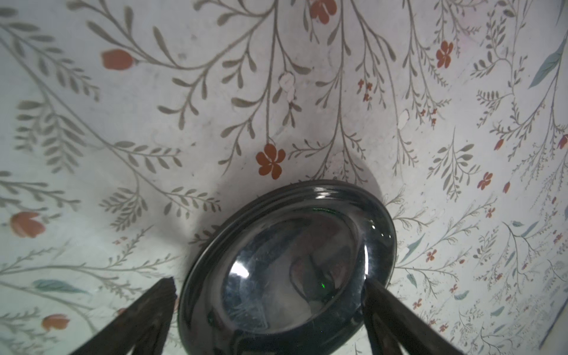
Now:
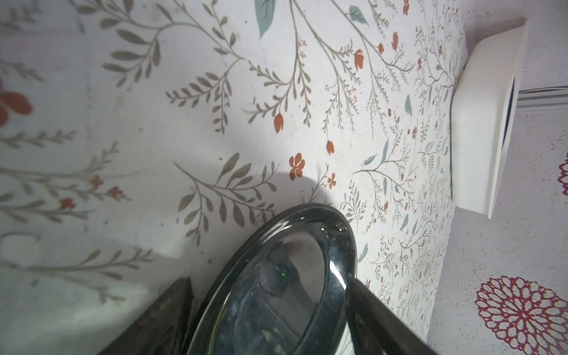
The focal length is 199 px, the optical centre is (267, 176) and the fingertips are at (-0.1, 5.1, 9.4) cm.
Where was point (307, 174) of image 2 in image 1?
[485, 192]
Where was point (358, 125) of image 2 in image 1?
[530, 189]
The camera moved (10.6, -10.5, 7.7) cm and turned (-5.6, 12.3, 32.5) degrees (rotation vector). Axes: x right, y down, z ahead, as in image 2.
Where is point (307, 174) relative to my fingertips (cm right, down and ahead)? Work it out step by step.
Match in image 1: (485, 192)
Lens distortion: small
Without the rotation = (485, 192) rotated by (5.6, -12.3, -32.5) degrees = (388, 81)
Parallax in y = 81 - 174 = -93 px
Pixels from centre = 81 - 176 = -95 px
Depth = (focal length * move down - pixels from centre * move ahead) / parallax = (199 * (-10.5) - (-95) * 7.7) / (-93) = (-2089.5 - (-731.5)) / (-93) = -1358 / (-93) = 14.6 cm
Right of the camera = (x - centre x) * depth / focal length = (307 - 267) * 14.6 / 199 = 2.9 cm
Down from the camera = (y - centre y) * depth / focal length = (174 - 176) * 14.6 / 199 = -0.1 cm
Offset = (right, down, depth) - fingertips = (2.9, -0.1, 14.6) - (-0.1, 5.1, 9.4) = (3.0, -5.2, 5.2) cm
Would closing now pinch that exact spot? no
